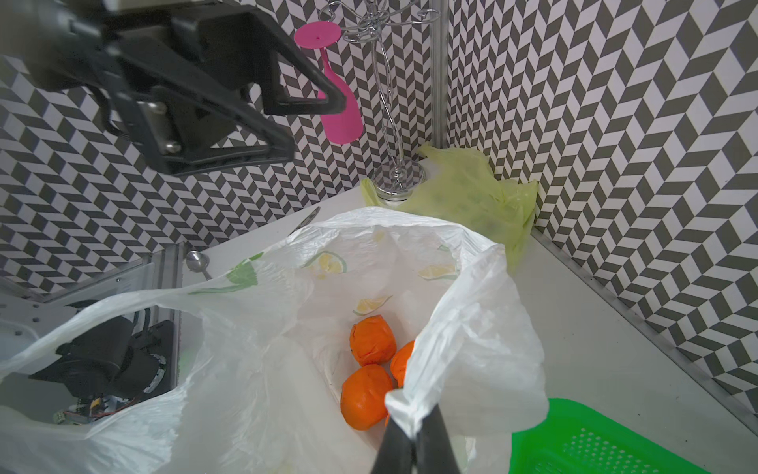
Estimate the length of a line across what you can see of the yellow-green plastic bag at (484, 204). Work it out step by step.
True span ≈ 25.7 cm
Opposite edges: (431, 177), (531, 228)
Apparent span = √((531 − 431)² + (228 − 177)²) = 112 px
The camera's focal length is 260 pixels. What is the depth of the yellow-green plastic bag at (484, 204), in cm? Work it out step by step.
Depth = focal length × true span ÷ apparent span = 260 × 25.7 ÷ 112 = 59.7 cm
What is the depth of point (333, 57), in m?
0.543
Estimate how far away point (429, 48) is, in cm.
63.0
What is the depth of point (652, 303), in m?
0.401
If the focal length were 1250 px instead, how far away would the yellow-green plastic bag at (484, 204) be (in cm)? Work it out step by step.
Depth = focal length × true span ÷ apparent span = 1250 × 25.7 ÷ 112 = 286.8 cm
